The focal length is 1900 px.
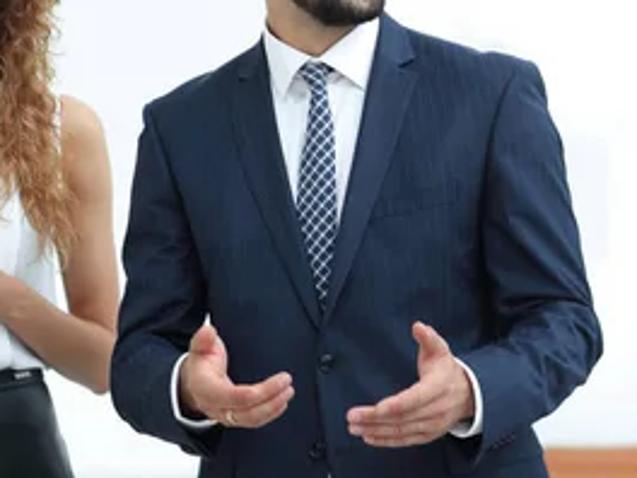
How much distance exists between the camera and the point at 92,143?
132 inches

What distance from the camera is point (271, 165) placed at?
266 cm

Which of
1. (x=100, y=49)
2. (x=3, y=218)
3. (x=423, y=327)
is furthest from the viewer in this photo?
(x=100, y=49)

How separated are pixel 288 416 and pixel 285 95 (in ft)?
1.52

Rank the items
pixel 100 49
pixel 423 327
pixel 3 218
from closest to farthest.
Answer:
pixel 423 327 → pixel 3 218 → pixel 100 49

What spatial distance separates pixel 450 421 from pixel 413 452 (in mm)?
218

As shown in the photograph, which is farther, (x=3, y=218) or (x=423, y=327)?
(x=3, y=218)

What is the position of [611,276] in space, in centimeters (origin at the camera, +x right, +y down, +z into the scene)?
(76, 10, 489)

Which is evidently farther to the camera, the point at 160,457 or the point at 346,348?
the point at 160,457

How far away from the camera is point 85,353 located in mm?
3196

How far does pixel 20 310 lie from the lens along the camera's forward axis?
121 inches

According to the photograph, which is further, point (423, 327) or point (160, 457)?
point (160, 457)

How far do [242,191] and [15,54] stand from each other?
2.48 feet

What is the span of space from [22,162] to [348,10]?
30.7 inches

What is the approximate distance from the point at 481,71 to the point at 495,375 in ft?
1.59

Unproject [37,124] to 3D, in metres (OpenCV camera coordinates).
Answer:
(-0.48, -0.20, 3.23)

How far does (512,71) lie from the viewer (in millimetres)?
2682

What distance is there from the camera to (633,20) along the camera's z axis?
4824mm

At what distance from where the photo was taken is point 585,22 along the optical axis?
15.7 ft

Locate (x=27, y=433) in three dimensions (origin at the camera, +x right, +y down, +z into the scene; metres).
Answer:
(-0.47, 0.31, 3.09)

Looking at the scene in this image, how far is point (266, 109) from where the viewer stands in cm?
271

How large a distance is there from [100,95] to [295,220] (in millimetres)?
2149

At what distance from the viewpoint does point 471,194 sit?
261 cm
